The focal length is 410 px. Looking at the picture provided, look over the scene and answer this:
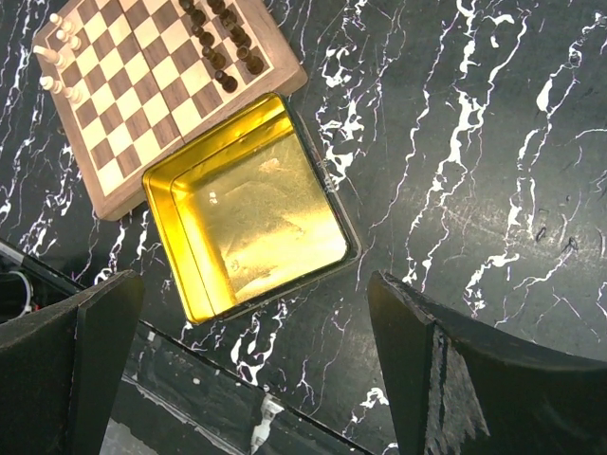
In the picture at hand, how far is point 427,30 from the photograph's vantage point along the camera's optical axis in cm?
38.7

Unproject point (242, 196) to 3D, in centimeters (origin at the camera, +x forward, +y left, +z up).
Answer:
(43.0, 6.5, 3.2)

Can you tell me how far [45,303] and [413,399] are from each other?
54.6cm

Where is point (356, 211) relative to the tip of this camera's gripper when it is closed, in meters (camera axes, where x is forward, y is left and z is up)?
(0.246, -0.068, 0.034)

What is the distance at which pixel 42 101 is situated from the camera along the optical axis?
1.802 ft

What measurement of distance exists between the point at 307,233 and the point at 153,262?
0.19 metres

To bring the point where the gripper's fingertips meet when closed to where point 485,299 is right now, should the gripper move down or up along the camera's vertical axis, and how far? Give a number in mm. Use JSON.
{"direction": "down", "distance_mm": 40}

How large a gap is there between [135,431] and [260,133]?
0.36 m

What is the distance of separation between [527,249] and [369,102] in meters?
0.19

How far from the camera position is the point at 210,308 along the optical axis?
0.42m

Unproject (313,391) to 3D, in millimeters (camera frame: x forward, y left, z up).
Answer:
(391, -9, -157)

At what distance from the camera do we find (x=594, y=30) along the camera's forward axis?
344mm

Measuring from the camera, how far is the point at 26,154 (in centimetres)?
55.2

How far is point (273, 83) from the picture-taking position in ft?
1.33

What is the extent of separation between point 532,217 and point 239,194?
26.9cm

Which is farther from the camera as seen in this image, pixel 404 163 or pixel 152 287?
pixel 152 287

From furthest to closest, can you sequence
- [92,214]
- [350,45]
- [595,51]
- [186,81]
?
1. [92,214]
2. [186,81]
3. [350,45]
4. [595,51]

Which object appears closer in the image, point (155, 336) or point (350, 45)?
point (350, 45)

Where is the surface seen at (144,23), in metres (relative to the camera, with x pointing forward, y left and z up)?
(0.466, 0.185, 0.238)

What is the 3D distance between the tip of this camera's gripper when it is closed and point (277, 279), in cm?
26.3

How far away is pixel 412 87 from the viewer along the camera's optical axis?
1.269ft

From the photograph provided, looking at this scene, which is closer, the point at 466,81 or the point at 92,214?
the point at 466,81

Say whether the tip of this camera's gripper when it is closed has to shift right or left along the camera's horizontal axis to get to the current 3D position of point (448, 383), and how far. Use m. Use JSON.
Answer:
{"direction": "right", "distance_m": 0.048}

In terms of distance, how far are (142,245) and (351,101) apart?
283 mm

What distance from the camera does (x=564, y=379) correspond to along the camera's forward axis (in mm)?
53

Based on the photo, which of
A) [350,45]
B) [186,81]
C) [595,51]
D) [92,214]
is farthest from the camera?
[92,214]

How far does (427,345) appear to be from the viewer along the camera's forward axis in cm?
9.7
